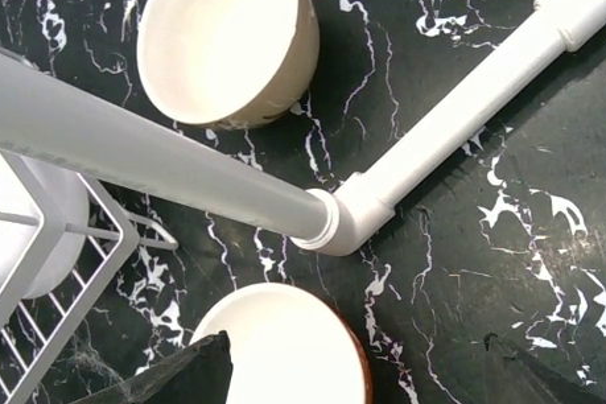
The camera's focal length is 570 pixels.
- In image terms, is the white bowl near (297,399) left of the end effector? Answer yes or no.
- yes
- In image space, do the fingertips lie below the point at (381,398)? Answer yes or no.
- no
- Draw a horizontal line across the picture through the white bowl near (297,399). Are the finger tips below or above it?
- above
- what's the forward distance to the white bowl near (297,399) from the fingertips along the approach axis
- ~8.0 cm
